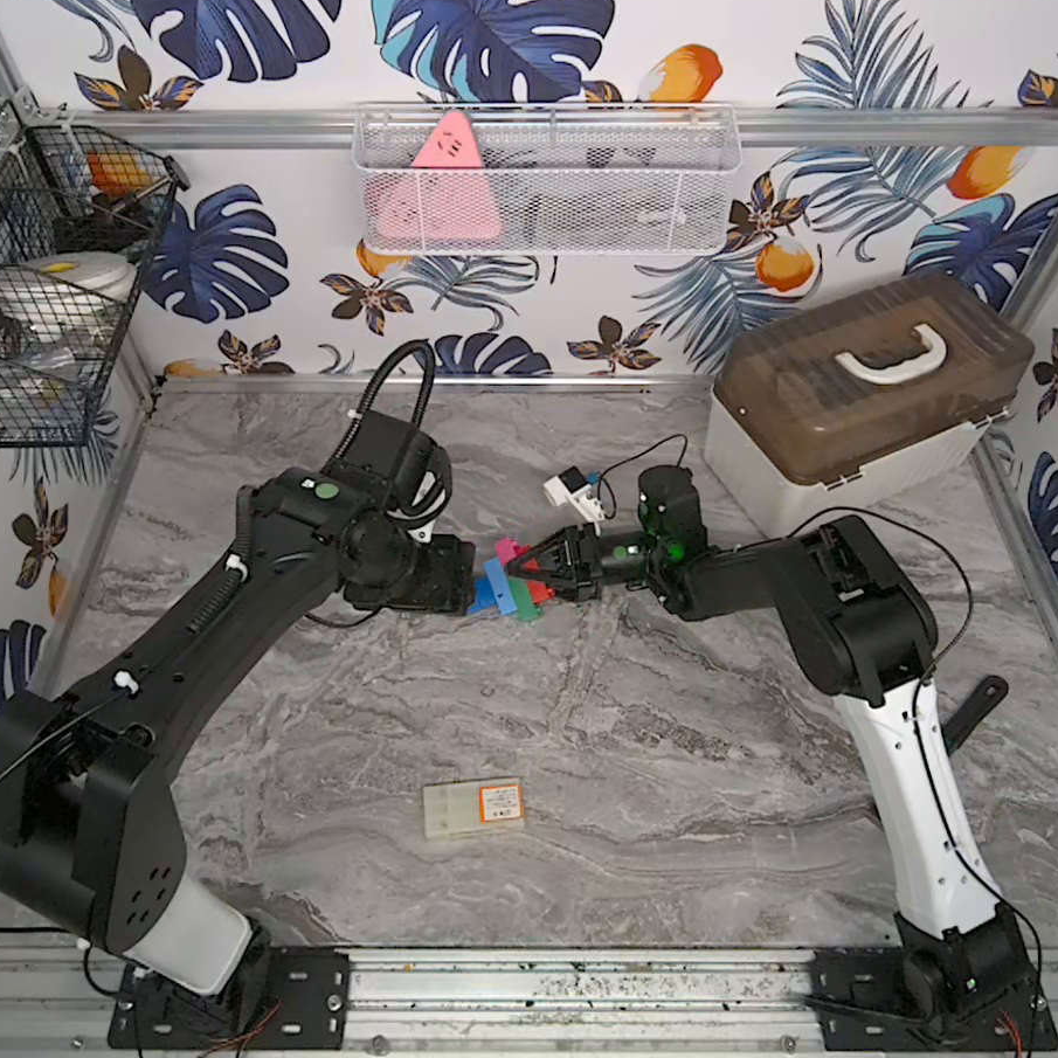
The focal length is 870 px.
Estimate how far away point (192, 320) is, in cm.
120.0
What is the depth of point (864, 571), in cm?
68.8
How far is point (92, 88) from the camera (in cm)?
93.3
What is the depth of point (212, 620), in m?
0.51
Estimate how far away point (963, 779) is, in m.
0.89
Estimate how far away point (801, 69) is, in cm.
91.9
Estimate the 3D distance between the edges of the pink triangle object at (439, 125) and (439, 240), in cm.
11.5
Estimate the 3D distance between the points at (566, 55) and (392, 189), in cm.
22.9
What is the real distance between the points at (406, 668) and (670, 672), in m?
0.29
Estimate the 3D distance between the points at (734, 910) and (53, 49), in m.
1.09
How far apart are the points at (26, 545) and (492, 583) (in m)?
0.54
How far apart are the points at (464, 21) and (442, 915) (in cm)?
87.2
